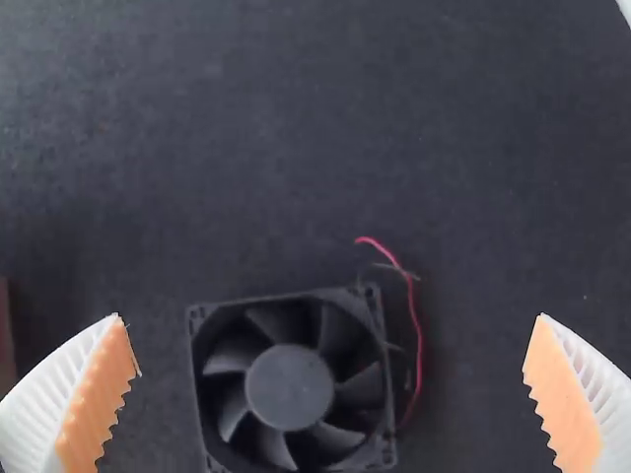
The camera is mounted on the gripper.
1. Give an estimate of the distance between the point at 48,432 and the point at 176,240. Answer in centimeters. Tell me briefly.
22.9 cm
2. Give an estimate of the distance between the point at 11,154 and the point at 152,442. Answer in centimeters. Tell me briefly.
23.6 cm
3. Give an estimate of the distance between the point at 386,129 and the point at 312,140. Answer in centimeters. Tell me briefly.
4.5 cm
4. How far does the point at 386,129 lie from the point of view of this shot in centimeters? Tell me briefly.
About 31.4 cm.
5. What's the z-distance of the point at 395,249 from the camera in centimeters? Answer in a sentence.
I'd say 29.8 cm.
